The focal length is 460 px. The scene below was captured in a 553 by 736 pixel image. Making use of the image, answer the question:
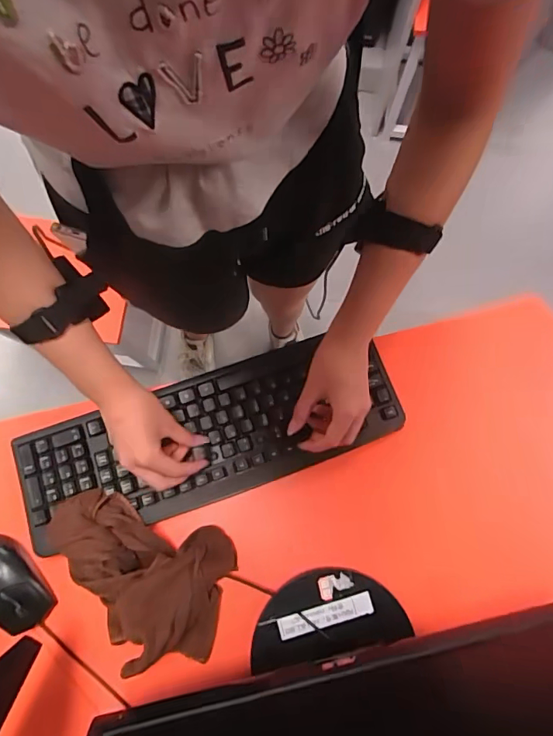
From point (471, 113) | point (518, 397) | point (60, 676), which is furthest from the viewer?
point (518, 397)

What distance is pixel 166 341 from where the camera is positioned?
51.23 inches

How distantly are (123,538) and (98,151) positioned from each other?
1.251ft

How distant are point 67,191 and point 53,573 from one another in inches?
16.13

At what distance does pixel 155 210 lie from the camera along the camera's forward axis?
383mm

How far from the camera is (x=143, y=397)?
0.461 meters

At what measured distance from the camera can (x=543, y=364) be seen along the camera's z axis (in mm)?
678

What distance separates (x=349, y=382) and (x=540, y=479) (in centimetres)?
38.5

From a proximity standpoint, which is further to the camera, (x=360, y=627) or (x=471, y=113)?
(x=360, y=627)

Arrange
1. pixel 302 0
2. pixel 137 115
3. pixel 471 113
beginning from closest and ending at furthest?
pixel 302 0 → pixel 137 115 → pixel 471 113

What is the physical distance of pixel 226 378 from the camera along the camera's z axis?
0.545m

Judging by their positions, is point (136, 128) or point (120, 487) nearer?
point (136, 128)

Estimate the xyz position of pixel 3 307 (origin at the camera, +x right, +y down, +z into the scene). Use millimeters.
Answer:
(-224, -50, 376)

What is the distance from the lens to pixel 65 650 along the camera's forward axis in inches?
20.17

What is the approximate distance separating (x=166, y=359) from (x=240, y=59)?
108.9 cm

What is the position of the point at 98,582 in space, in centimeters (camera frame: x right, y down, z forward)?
(-18.3, 21.9, 47.0)

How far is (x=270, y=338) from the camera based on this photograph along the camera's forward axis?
138.5 centimetres

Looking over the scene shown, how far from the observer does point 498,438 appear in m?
0.701

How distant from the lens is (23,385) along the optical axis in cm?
138.8

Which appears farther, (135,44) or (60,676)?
(60,676)

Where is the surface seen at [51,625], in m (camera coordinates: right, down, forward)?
(-0.252, 0.289, 0.516)

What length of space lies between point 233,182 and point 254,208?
0.092ft

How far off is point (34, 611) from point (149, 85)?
1.751ft
